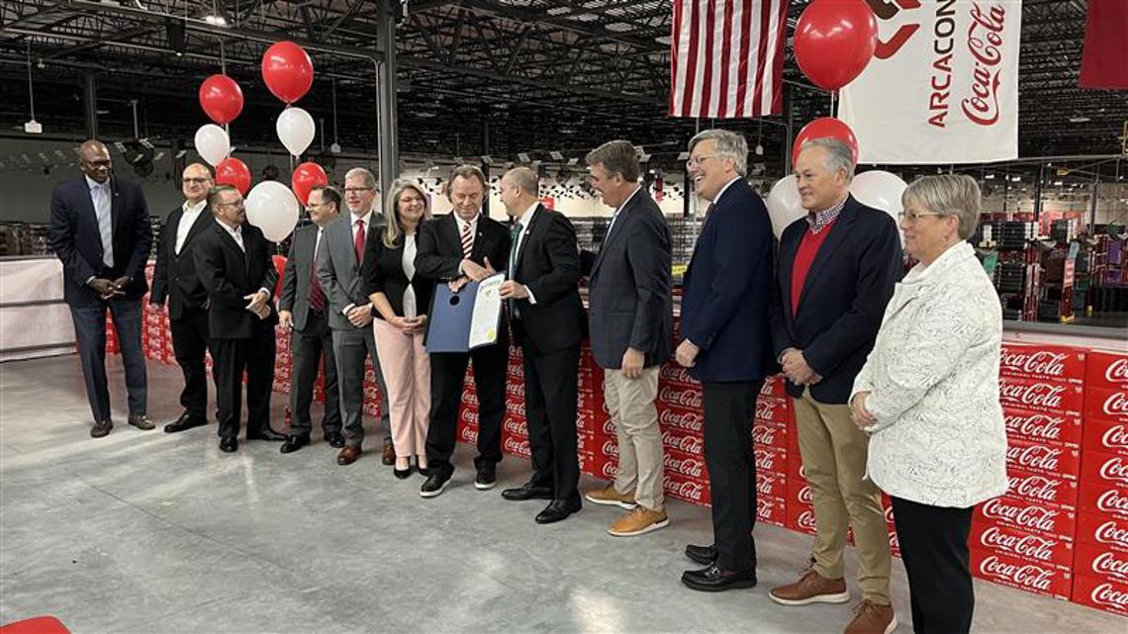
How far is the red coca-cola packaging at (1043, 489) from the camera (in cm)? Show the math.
Endpoints: (1009, 485), (1076, 492)
True size: about 25.6 cm
Size in the image = sqrt((1076 - 1009)^2 + (492 - 485)^2) = 67 px
Focal length: about 840 px
Distance from the camera = focal length * true size / size in the image = 840 * 25.6 / 67 = 321.0 cm
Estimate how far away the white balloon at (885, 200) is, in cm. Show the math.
Endpoints: (850, 185), (903, 236)
True size: about 29.3 cm
Size in the image = sqrt((903 - 850)^2 + (236 - 185)^2) = 74 px
Distance from the camera = focal length * true size / size in the image = 840 * 29.3 / 74 = 332.6 cm
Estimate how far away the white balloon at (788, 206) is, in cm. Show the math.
Endpoints: (795, 174), (777, 238)
True size: about 26.0 cm
Size in the image = sqrt((795 - 777)^2 + (238 - 174)^2) = 66 px
Distance from the camera = focal length * true size / size in the image = 840 * 26.0 / 66 = 330.9 cm
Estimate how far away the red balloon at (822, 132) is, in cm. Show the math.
Endpoints: (792, 145), (858, 145)
True size: about 27.2 cm
Size in the image = 858 - 792 = 66 px
Distance from the camera = focal length * true size / size in the image = 840 * 27.2 / 66 = 346.2 cm
